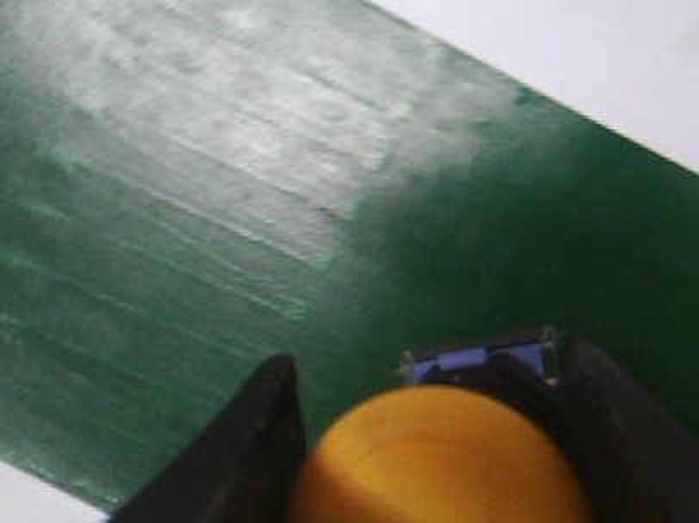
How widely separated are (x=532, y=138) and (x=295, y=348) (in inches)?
3.22

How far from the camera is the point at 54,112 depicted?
22.4cm

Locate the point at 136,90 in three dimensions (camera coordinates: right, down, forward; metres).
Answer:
(-0.055, -0.044, 0.222)

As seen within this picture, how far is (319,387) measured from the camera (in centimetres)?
22.4

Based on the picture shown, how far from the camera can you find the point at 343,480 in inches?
3.94

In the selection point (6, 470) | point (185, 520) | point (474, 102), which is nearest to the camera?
point (185, 520)

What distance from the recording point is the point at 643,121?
0.278 metres

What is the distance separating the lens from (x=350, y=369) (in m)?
0.223

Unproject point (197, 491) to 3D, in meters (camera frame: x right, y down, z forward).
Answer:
(-0.014, 0.022, 0.085)

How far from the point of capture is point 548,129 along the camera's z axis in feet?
0.697

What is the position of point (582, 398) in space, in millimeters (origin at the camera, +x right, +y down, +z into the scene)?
(28, 16, 100)

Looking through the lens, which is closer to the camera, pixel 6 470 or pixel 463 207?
pixel 463 207

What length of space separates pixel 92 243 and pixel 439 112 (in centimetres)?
9.5

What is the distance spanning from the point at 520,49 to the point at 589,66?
2.4 centimetres

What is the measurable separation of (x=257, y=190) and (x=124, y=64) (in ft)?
0.154

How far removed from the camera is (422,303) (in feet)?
0.721

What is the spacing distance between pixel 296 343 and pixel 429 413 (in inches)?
4.76

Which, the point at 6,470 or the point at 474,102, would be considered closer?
the point at 474,102

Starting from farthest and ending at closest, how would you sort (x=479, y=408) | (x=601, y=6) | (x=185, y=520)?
(x=601, y=6)
(x=479, y=408)
(x=185, y=520)

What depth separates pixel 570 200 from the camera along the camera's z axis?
21.4 centimetres

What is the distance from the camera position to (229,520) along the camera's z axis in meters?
0.081

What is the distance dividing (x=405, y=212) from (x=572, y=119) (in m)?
0.049

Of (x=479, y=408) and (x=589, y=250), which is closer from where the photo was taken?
(x=479, y=408)
